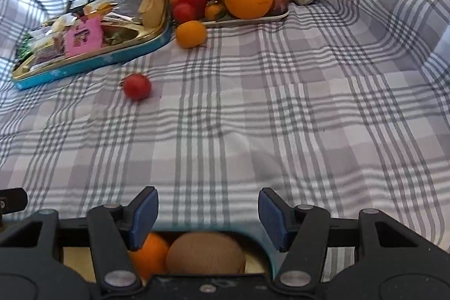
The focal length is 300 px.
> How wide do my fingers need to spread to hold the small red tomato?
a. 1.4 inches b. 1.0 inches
a
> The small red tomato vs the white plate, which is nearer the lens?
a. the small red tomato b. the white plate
a
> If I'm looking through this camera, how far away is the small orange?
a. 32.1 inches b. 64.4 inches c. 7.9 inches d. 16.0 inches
d
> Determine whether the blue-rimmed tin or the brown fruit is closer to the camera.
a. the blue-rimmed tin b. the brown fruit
b
